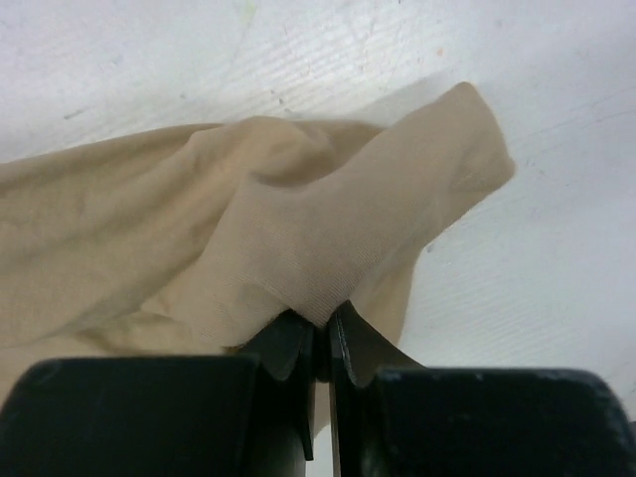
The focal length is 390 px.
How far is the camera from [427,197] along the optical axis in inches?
6.24

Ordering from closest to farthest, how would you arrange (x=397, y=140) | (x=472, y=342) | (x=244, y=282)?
1. (x=244, y=282)
2. (x=397, y=140)
3. (x=472, y=342)

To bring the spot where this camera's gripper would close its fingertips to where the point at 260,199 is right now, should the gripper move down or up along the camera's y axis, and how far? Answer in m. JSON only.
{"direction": "up", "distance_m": 0.035}

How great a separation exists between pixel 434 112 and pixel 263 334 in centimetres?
12.0

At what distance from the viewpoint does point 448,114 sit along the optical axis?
162 millimetres

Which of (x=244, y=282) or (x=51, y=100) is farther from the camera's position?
(x=51, y=100)

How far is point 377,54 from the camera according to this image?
0.171m

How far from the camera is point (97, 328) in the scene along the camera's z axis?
0.200 m

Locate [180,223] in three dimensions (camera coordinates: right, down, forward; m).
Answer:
(-0.068, -0.010, 0.183)

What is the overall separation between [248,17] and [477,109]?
0.105 metres

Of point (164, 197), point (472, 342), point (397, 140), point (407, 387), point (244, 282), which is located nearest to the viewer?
point (407, 387)

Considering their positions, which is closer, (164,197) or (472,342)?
(164,197)

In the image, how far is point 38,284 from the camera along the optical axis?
7.47 inches

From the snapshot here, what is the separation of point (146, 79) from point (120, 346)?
0.132 metres

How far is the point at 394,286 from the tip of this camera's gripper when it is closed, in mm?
57

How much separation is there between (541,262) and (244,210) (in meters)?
0.150

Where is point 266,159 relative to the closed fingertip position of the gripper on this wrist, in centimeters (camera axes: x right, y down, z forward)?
(-2.5, -5.5, 2.3)

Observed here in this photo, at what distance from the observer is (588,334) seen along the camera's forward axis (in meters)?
0.209

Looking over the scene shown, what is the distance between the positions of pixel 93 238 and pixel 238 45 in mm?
113

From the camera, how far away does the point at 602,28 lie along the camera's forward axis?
0.551 ft

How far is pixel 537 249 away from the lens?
196 millimetres

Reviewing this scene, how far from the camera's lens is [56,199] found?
0.595ft

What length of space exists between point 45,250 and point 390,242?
0.539 ft

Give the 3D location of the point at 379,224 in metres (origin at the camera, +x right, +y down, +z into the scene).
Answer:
(0.020, -0.008, 0.147)

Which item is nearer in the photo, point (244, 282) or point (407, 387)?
point (407, 387)

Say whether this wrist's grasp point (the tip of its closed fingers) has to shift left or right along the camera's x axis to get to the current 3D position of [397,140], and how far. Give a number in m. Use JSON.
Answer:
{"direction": "right", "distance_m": 0.030}

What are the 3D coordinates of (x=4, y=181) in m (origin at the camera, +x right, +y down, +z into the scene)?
(-0.146, -0.029, 0.175)
